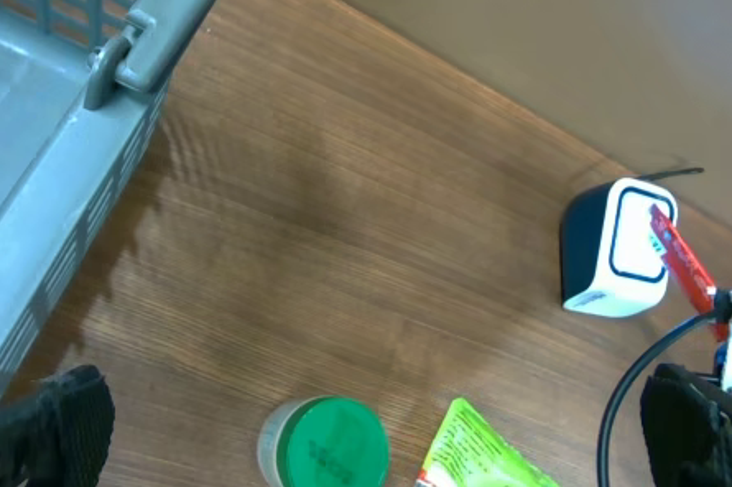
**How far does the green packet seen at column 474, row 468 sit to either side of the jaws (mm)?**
75 mm right

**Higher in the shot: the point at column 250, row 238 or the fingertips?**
the point at column 250, row 238

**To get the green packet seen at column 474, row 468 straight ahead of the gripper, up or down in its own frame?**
down

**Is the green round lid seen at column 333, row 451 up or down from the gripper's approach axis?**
down

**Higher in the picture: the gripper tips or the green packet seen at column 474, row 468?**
the gripper tips

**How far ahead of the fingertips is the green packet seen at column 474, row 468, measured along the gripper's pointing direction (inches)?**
8.3 in

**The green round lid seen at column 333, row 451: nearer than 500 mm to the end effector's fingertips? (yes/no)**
yes

